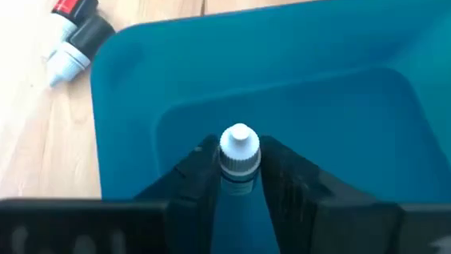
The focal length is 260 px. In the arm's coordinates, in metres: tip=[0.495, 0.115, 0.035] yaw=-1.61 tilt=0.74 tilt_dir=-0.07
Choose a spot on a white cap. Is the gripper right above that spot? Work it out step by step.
White cap: pixel (240, 143)
Going straight down, the gripper lands at: (240, 154)
Gap right in the picture: about -0.002 m
Gap up in the picture: about 0.000 m
Picture right, in the arm's axes = (cos(yaw), sin(yaw)) = (cos(-1.61), sin(-1.61)) = (-0.039, -0.999)
Picture up, in the arm's axes = (-sin(yaw), cos(yaw)) = (0.999, -0.039)
Move = gap right * picture right + gap up * picture up = -0.002 * (-0.039, -0.999) + 0.000 * (0.999, -0.039) = (0.000, 0.002) m
Target = tip + move = (0.495, 0.115) + (0.000, 0.002) = (0.495, 0.117) m
Distance to move = sqrt(0.000^2 + 0.002^2) = 0.002 m
Lined up (within 0.02 m)? 0.002 < 0.02, so yes
